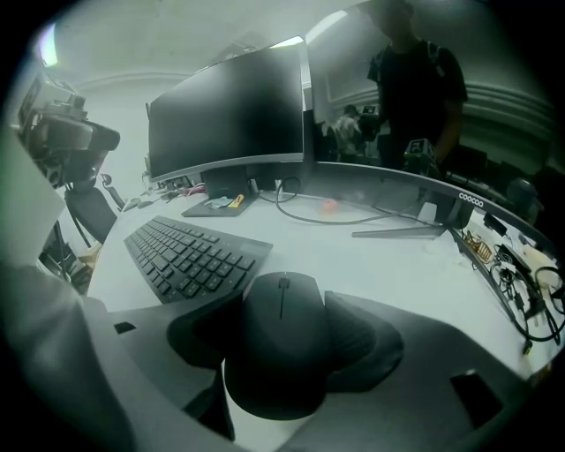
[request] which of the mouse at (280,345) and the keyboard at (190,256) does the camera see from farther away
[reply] the keyboard
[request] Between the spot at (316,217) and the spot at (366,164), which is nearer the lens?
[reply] the spot at (366,164)
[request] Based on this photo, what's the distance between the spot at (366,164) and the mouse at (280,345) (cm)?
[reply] roughly 27.9 centimeters
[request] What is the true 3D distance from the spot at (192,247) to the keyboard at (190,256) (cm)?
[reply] roughly 2.2 centimeters
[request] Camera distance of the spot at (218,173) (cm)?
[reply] roughly 40.5 centimeters
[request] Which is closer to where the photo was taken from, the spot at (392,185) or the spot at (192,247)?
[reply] the spot at (192,247)
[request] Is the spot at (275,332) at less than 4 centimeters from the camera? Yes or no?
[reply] no
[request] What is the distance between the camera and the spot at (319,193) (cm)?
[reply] roughly 39.4 centimeters
